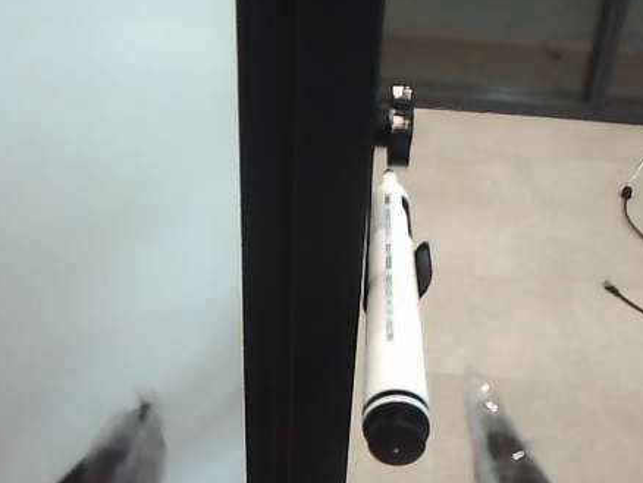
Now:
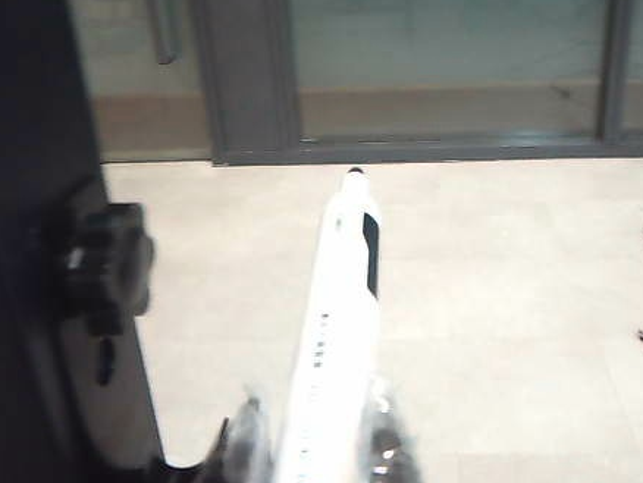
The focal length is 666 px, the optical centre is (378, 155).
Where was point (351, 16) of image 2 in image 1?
out of view
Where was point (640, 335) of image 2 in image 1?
[606, 285]
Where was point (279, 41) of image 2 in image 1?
out of view
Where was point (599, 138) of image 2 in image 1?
[585, 102]
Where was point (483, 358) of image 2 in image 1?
[460, 293]
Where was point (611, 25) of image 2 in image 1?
out of view
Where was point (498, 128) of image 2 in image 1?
[490, 82]
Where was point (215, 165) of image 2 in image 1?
hidden
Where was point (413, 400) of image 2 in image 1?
hidden
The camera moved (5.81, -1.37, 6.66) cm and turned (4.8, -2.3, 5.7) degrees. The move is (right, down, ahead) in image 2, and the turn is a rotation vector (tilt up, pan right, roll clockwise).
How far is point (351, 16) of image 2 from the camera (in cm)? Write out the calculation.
Same point in image 1: out of view, so can't triangulate
Estimated depth: about 201.9 cm
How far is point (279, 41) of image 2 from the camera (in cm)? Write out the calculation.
Same point in image 1: out of view, so can't triangulate
Estimated depth: about 198.3 cm
